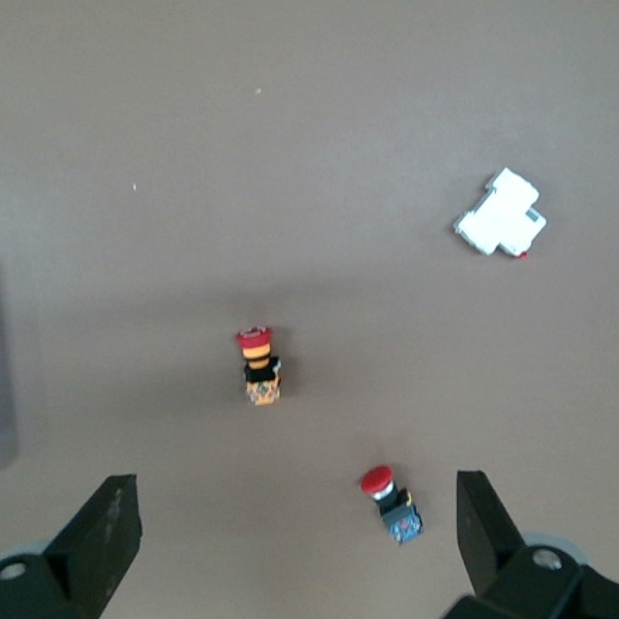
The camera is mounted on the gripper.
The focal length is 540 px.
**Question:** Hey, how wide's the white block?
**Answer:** It's about 6.6cm across.

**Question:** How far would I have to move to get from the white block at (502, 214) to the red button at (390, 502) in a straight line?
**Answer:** 32.6cm or so.

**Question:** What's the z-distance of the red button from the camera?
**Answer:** About 58.3cm.

